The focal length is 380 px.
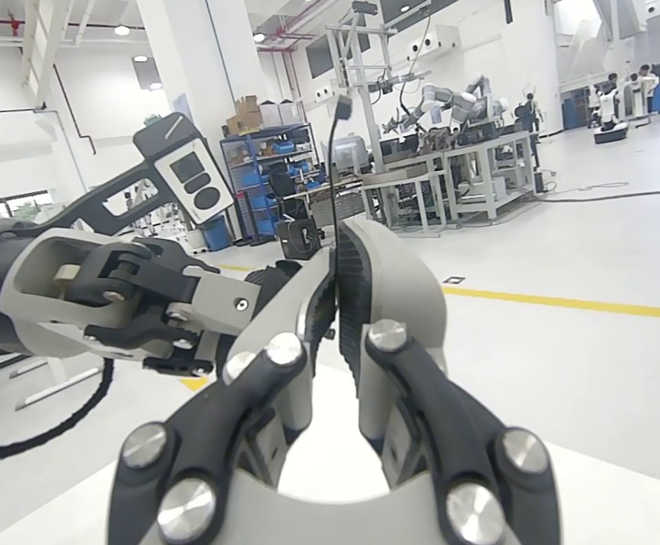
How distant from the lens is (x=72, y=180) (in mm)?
6766

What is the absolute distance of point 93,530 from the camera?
16.58 inches

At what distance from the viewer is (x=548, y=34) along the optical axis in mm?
5734

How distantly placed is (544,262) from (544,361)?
1.21 m

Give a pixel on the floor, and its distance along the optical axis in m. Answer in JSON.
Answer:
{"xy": [649, 367], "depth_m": 1.469}

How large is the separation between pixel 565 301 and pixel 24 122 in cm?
827.1

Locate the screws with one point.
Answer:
[198, 501]

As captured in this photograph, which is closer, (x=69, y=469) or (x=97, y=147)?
(x=69, y=469)

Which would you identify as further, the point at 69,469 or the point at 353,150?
the point at 353,150

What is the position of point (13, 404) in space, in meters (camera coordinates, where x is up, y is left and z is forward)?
(-0.822, 2.008, 2.502)

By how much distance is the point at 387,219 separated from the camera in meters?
4.63

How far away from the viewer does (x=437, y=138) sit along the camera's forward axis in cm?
411.4

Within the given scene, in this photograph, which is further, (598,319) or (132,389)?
(132,389)

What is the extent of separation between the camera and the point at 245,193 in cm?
560.4

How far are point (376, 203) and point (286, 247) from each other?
1364 millimetres

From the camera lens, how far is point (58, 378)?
8.463ft

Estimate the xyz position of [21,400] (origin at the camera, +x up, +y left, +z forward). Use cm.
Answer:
(-80.6, 198.2, 253.4)

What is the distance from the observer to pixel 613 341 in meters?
1.66

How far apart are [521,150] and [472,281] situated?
2578 mm
